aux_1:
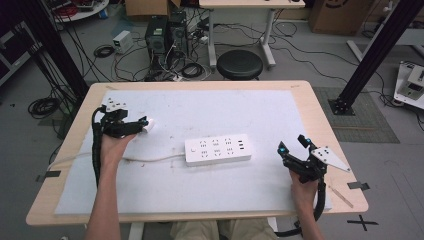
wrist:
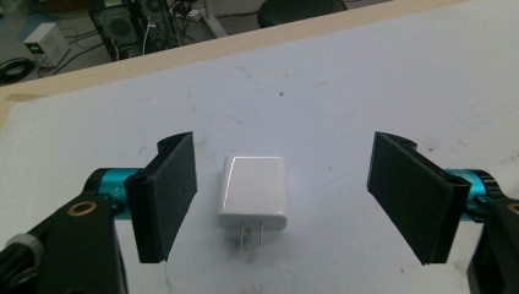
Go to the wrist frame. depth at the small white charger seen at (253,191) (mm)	182
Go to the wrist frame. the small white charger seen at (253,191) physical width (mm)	45
